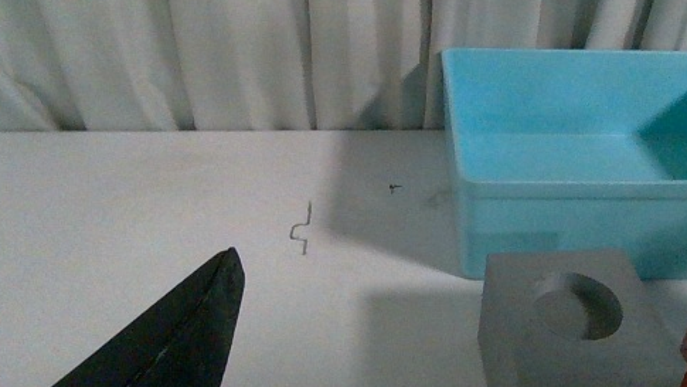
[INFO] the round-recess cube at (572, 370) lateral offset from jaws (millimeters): right by 74
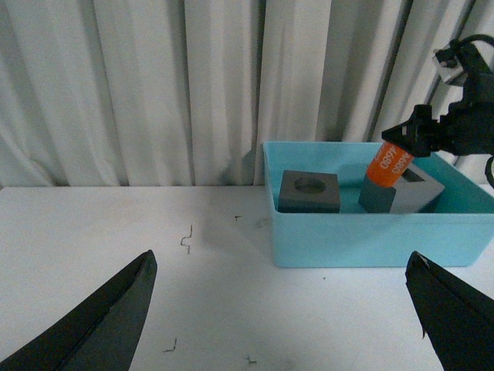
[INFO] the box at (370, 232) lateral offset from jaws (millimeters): right by 154
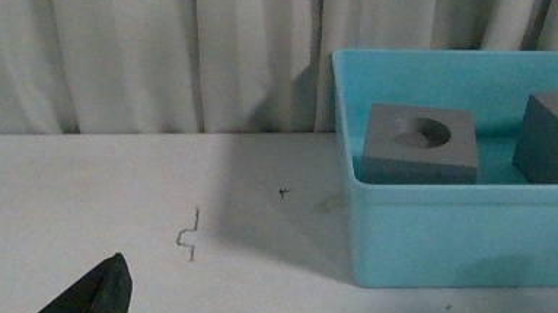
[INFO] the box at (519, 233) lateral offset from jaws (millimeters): right by 146
